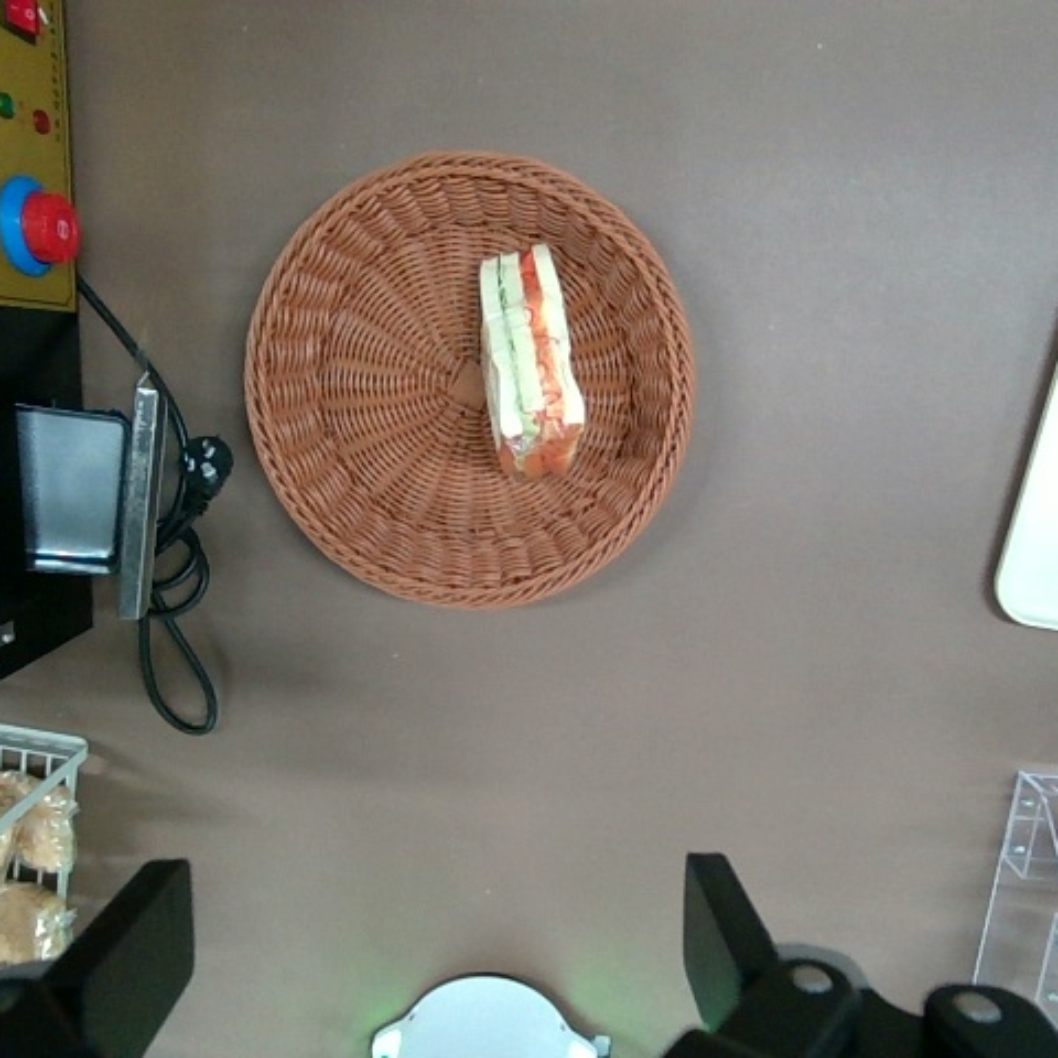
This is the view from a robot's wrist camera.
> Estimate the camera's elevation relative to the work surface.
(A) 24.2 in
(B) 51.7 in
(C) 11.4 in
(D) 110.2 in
(A)
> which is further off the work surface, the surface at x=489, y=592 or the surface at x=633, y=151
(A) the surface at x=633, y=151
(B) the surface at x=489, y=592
(B)
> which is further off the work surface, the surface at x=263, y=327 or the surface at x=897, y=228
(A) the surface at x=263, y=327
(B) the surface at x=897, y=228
(A)
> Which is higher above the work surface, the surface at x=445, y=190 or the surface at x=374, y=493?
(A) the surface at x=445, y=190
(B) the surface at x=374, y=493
(A)
